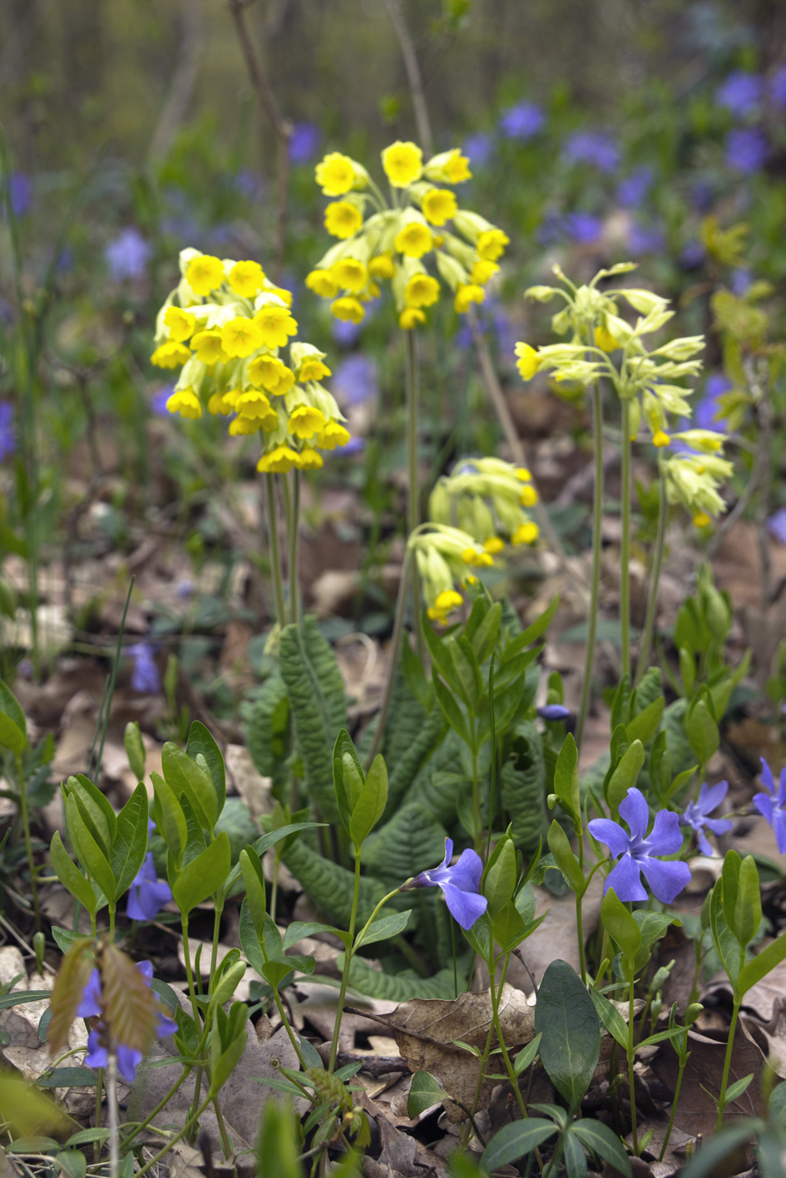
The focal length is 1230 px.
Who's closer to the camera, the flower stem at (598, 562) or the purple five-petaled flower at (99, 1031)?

The purple five-petaled flower

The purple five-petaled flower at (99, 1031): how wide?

About 30 mm

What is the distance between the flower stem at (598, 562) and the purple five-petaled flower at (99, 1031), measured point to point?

About 224 mm

